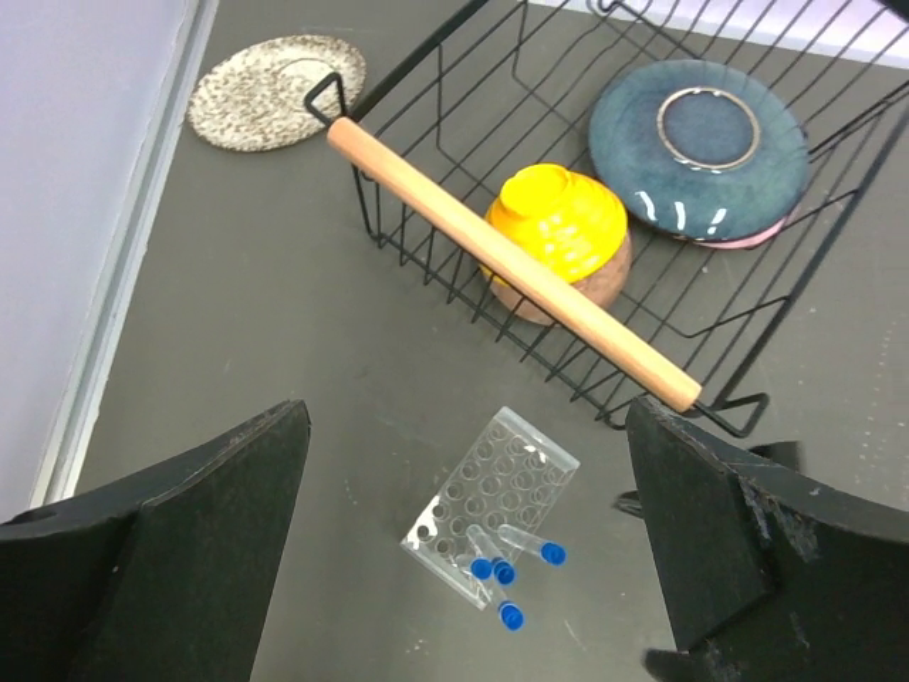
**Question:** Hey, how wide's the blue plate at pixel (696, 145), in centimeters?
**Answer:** 20.8

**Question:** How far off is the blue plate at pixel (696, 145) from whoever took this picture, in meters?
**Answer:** 0.502

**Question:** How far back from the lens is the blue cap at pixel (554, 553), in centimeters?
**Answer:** 36.5

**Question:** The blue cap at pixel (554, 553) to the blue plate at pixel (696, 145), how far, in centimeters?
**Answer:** 37.8

